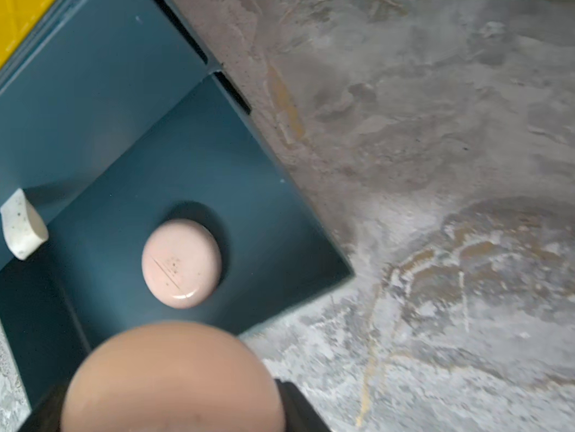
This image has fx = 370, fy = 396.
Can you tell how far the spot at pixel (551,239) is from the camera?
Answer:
0.207m
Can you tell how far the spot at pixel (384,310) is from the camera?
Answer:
0.215m
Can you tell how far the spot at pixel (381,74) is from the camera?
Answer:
0.218m
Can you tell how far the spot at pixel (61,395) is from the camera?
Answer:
0.077m
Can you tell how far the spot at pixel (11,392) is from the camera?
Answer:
0.252m
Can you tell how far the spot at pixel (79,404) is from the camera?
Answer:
0.071m
